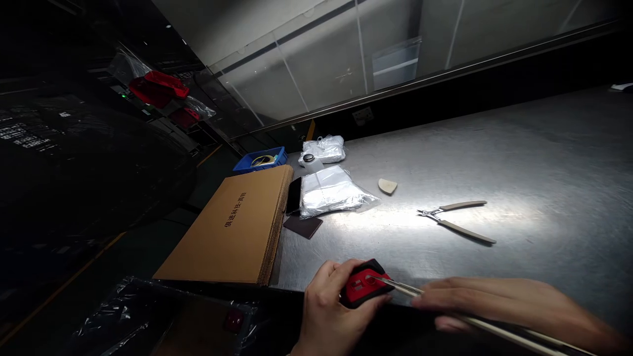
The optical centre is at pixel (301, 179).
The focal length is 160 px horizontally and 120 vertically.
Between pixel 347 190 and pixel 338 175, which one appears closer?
pixel 347 190

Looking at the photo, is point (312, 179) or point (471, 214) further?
point (312, 179)

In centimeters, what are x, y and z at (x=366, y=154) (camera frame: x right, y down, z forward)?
(24.7, -12.6, 59.2)

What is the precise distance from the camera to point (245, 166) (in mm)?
805

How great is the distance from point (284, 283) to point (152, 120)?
3938 millimetres

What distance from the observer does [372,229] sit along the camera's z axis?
0.368m

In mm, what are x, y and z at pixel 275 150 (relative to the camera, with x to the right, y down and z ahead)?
(-126, -194, 772)

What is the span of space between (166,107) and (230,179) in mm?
424

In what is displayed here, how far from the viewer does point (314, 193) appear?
0.479 metres

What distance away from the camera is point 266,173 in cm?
65.5

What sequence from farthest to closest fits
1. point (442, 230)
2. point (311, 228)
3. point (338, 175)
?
point (338, 175) → point (311, 228) → point (442, 230)

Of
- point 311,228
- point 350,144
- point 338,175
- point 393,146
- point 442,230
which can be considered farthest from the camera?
point 350,144

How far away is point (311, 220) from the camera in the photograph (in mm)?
443

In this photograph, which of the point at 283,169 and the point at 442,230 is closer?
the point at 442,230

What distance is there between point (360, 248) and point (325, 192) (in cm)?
20.7

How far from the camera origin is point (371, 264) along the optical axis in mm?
224

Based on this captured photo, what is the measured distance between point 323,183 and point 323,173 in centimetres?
5.8

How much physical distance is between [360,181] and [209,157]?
12.099 feet

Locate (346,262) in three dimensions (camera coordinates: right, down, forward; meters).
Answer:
(0.064, 0.154, 0.218)

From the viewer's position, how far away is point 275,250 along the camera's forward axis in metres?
0.407

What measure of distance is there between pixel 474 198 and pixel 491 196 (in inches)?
1.22

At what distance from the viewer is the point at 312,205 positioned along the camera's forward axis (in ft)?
1.483

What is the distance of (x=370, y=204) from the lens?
0.417 meters
